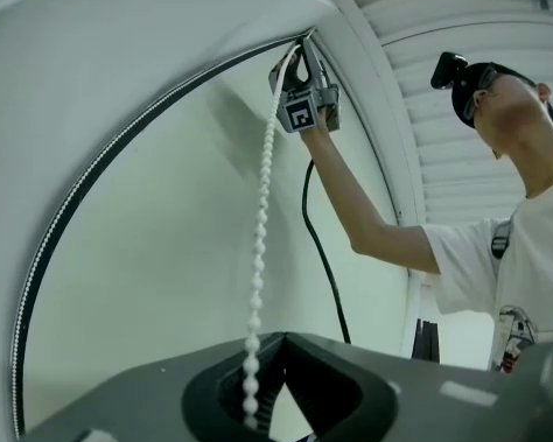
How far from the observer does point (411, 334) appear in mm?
1785

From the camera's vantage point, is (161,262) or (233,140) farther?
(233,140)

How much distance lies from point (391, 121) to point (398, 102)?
150 millimetres

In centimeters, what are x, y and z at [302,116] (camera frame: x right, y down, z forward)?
(4.5, -19.0, 29.7)

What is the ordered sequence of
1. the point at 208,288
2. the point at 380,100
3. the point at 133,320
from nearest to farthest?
the point at 133,320
the point at 208,288
the point at 380,100

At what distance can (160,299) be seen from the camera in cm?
19.3

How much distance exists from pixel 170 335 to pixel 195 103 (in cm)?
36.9

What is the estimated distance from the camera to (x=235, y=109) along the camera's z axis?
1.107ft

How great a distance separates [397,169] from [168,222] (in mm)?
1636

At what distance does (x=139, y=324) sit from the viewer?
0.16 m

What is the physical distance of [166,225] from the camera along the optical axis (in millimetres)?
218

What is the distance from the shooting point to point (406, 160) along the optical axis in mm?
1229

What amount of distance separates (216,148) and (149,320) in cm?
28.2

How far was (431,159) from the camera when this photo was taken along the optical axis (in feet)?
4.15

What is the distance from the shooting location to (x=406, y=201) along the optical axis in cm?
146.7

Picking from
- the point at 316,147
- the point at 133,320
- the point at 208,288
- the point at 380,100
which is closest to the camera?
the point at 133,320

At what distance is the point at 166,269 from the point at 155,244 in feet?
0.12

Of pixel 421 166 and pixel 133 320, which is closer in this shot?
pixel 133 320

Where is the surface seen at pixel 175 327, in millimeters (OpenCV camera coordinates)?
(-141, 140, 195)

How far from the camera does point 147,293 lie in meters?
0.18

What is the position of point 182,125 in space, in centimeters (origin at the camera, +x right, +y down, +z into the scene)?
(-14.9, -15.6, 25.4)

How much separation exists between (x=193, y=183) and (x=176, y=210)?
0.163 ft

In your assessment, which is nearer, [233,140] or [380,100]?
[233,140]
